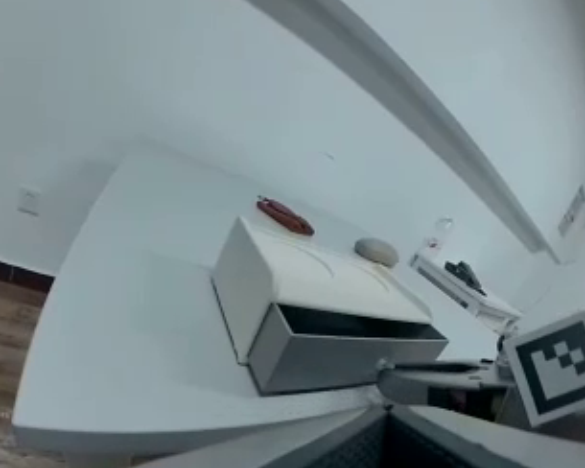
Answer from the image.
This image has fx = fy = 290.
Length of the straight line joining the box at [302, 288] and the drawer at [348, 353], in metres?
~0.07 meters
From the camera, how far is the box at [302, 288], in metres?
~0.26 meters
Where along the depth axis is the drawer at [348, 353], counting from the camera, in metres?
~0.22 meters
distance the point at [367, 229] and the point at [480, 156]
Measure in metres.
~0.82 meters
So how far away from us is the point at [376, 250] in this picture, in metres?
~0.84 meters
How far is the point at [499, 267] from where the picture was taken, in metres?
~2.18 meters
